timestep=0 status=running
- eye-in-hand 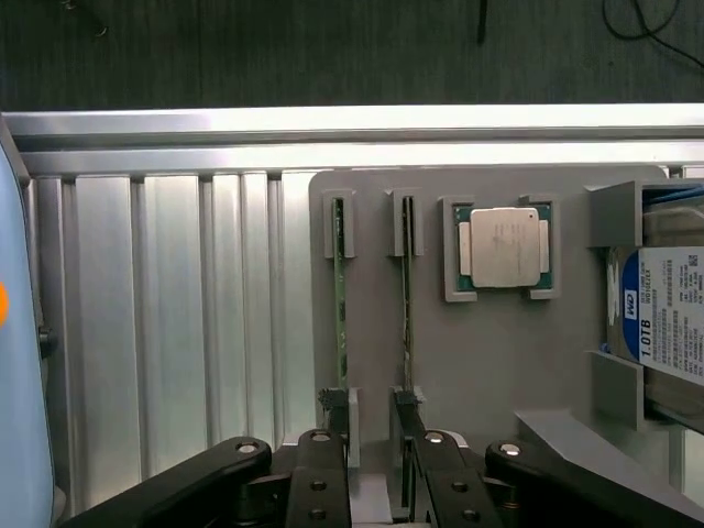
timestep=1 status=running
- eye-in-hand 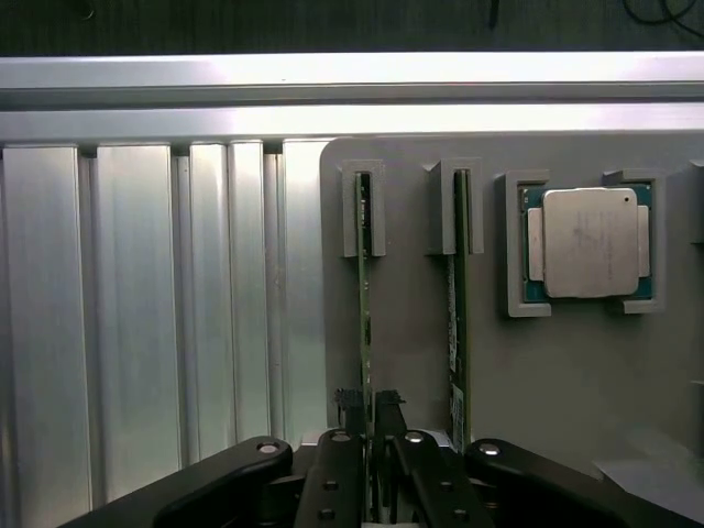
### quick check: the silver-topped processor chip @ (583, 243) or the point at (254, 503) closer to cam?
the point at (254, 503)

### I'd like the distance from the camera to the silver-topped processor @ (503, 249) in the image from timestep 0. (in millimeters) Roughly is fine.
234 millimeters

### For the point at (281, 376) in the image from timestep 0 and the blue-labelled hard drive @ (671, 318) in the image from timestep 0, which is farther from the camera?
the point at (281, 376) in the image from timestep 0

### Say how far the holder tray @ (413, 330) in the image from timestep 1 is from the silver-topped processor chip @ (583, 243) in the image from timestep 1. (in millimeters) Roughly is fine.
76 millimeters

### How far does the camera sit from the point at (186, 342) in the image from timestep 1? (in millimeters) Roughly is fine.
188 millimeters

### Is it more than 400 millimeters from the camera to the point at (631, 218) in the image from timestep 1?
no

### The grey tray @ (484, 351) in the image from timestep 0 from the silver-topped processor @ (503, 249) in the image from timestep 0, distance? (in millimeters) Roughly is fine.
60 millimeters

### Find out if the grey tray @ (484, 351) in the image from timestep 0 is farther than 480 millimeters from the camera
no

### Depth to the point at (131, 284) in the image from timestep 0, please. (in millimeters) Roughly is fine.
250 millimeters

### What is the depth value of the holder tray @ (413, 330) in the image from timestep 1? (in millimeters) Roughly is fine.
182 millimeters

